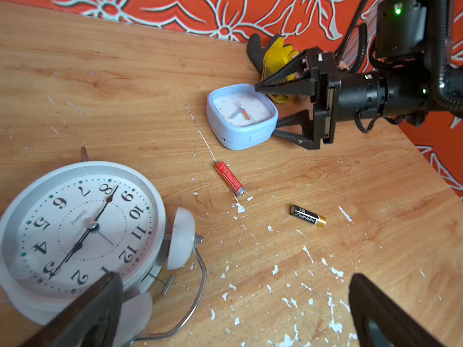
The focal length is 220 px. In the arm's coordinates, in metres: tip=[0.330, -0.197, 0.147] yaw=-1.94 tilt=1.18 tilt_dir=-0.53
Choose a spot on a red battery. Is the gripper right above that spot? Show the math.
Red battery: pixel (223, 170)
Where the gripper would land: (187, 317)
Error right in the picture ≈ 0.020 m
Error up in the picture ≈ 0.147 m
Picture right, in the arm's axes = (cos(yaw), sin(yaw)) = (cos(-1.94), sin(-1.94)) = (-0.361, -0.933)
Picture up, in the arm's axes = (-sin(yaw), cos(yaw)) = (0.933, -0.361)
Move = error right × picture right + error up × picture up = 0.020 × (-0.361, -0.933) + 0.147 × (0.933, -0.361) = (0.130, -0.072) m
New position = tip + move = (0.330, -0.197) + (0.130, -0.072) = (0.460, -0.269) m
Distance to move = √(0.130² + (-0.072)²) = 0.149 m
Lined up (within 0.02 m)? 0.149 ≥ 0.02, so no
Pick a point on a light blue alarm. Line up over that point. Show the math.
Light blue alarm: pixel (242, 112)
Where the gripper would land: (187, 317)
Error right in the picture ≈ 0.036 m
Error up in the picture ≈ 0.232 m
Picture right, in the arm's axes = (cos(yaw), sin(yaw)) = (cos(-1.94), sin(-1.94)) = (-0.361, -0.933)
Picture up, in the arm's axes = (-sin(yaw), cos(yaw)) = (0.933, -0.361)
Move = error right × picture right + error up × picture up = 0.036 × (-0.361, -0.933) + 0.232 × (0.933, -0.361) = (0.203, -0.117) m
New position = tip + move = (0.330, -0.197) + (0.203, -0.117) = (0.533, -0.314) m
Distance to move = √(0.203² + (-0.117)²) = 0.234 m
Already lined up (within 0.02 m)? 0.234 ≥ 0.02, so no
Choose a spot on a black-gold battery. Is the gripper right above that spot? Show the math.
Black-gold battery: pixel (298, 211)
Where the gripper would land: (187, 317)
Error right in the picture ≈ 0.126 m
Error up in the picture ≈ 0.113 m
Picture right, in the arm's axes = (cos(yaw), sin(yaw)) = (cos(-1.94), sin(-1.94)) = (-0.361, -0.933)
Picture up, in the arm's axes = (-sin(yaw), cos(yaw)) = (0.933, -0.361)
Move = error right × picture right + error up × picture up = 0.126 × (-0.361, -0.933) + 0.113 × (0.933, -0.361) = (0.060, -0.158) m
New position = tip + move = (0.330, -0.197) + (0.060, -0.158) = (0.390, -0.355) m
Distance to move = √(0.060² + (-0.158)²) = 0.169 m
Lined up (within 0.02 m)? 0.169 ≥ 0.02, so no
